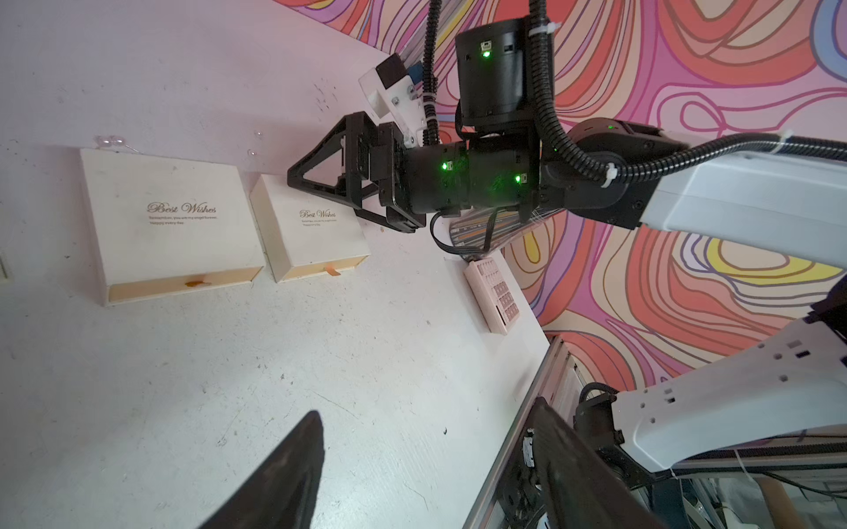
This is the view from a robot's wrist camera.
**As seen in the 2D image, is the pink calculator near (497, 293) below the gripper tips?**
No

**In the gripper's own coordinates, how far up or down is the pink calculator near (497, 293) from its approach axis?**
Down 0.187 m

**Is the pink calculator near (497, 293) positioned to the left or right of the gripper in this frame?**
right

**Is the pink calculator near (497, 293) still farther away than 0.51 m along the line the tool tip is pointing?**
No

